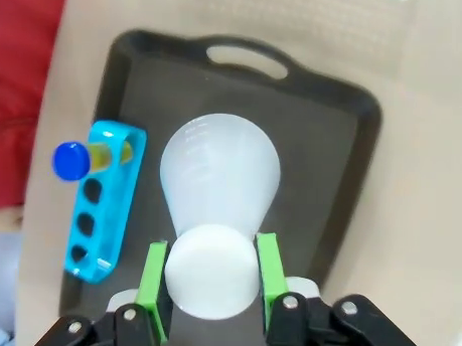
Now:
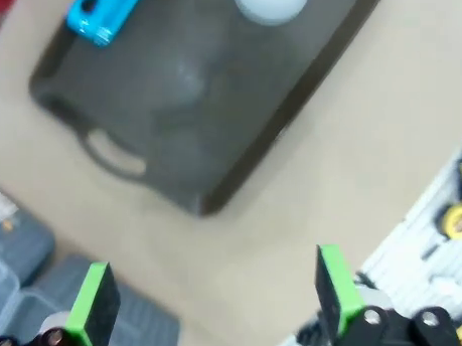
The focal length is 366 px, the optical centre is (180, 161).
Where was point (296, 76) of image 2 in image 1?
[307, 259]
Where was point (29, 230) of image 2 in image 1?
out of view
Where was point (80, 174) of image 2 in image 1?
out of view
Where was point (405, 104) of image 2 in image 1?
[434, 236]
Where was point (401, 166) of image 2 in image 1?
[443, 295]
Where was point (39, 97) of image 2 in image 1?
hidden
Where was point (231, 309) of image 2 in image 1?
out of view
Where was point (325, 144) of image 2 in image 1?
hidden
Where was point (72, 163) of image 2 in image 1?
out of view
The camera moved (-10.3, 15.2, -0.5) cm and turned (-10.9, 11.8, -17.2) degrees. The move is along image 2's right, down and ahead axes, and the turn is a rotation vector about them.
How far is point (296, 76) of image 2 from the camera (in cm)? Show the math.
Match in image 1: (307, 259)
Lens distortion: too large to triangulate
Depth: about 39.8 cm
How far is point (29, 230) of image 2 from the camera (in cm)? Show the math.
Match in image 1: out of view, so can't triangulate
Depth: about 46.7 cm
